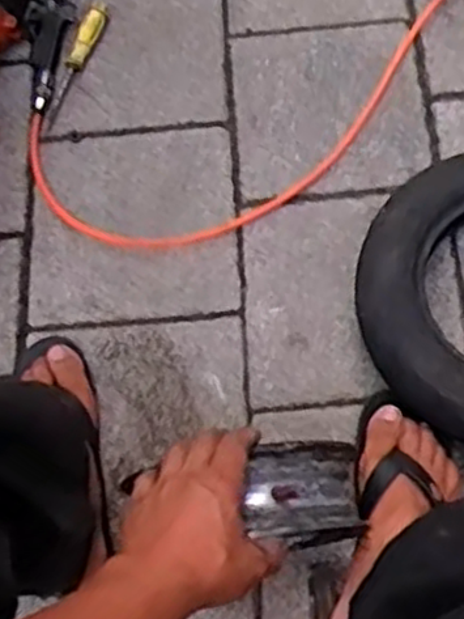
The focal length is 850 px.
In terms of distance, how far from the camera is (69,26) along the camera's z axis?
1095 millimetres

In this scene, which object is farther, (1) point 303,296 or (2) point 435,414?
(1) point 303,296

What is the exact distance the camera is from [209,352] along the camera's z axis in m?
0.960

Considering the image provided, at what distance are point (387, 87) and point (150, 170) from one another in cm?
31.0

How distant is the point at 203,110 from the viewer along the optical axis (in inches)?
42.24

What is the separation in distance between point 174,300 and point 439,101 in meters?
0.406

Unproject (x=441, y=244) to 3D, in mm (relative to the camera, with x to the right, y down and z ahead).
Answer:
(238, -74, 961)

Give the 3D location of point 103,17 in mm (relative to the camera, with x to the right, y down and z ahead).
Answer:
(-166, -375, 1080)

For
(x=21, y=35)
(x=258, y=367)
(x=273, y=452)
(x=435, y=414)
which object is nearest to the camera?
(x=273, y=452)

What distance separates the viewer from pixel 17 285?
99.5 cm

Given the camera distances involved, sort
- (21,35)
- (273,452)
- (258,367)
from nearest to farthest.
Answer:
(273,452) → (258,367) → (21,35)

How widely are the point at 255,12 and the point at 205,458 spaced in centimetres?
65.5

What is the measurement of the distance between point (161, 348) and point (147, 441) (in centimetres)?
10.2

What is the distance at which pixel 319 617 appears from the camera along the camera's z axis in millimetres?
857

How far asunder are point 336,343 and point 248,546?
1.206ft

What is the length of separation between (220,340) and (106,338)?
128 millimetres

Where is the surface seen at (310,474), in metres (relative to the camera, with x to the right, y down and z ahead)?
(0.066, 0.138, 0.734)

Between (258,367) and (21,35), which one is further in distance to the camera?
(21,35)

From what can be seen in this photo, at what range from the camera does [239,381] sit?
0.949m

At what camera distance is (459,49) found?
3.419 feet

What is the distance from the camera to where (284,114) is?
1.027 meters

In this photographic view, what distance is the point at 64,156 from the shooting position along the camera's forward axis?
1034 millimetres

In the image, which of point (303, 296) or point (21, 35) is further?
point (21, 35)
